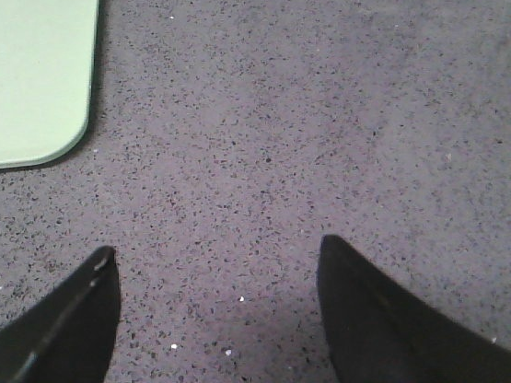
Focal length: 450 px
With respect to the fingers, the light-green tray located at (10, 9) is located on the left.
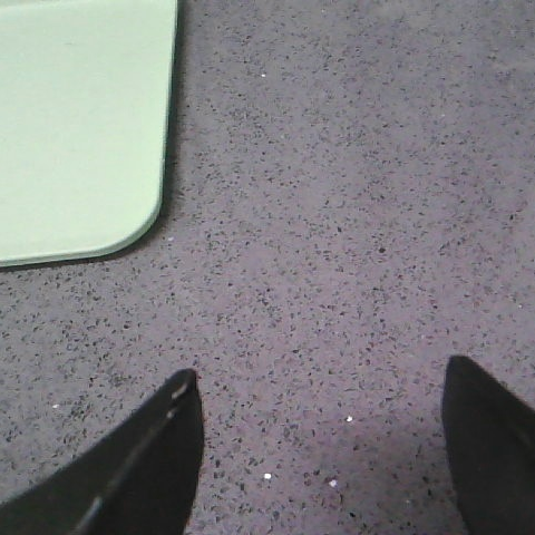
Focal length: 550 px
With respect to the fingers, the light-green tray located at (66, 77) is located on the left.
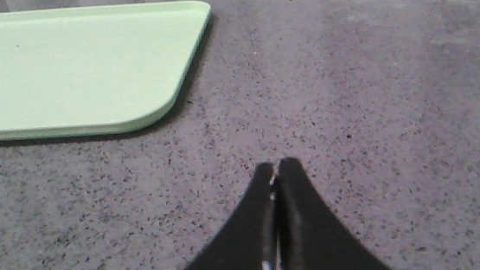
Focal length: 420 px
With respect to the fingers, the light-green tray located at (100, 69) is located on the left.
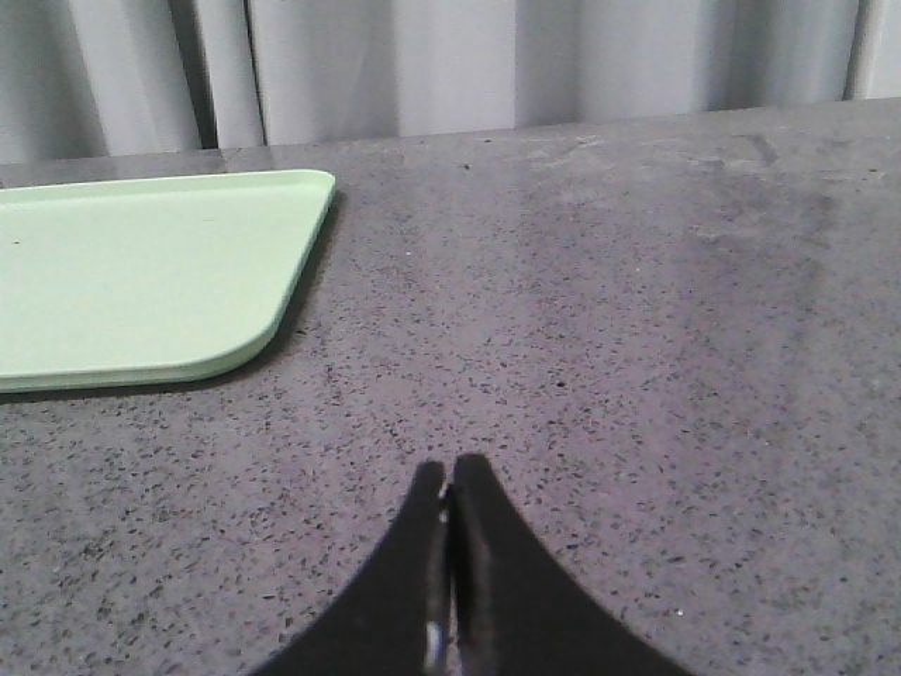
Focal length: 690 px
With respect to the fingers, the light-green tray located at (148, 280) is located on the left.
